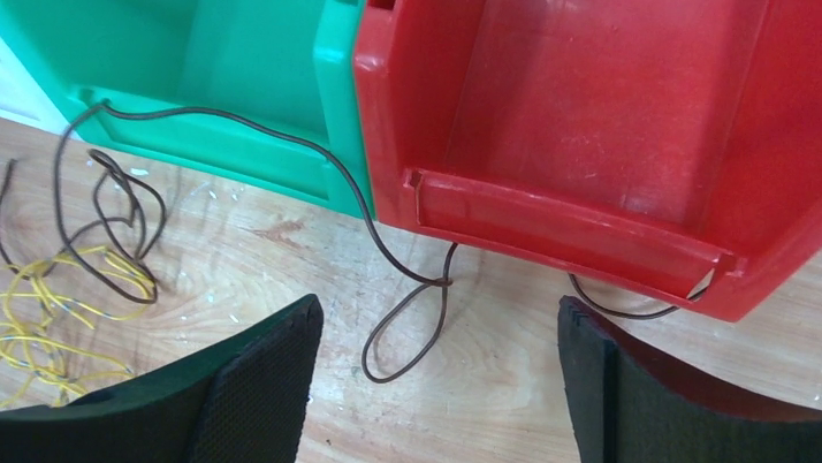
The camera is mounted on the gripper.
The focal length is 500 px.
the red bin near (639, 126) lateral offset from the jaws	right: 7.1cm
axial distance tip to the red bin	6.8cm
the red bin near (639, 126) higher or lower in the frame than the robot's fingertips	higher
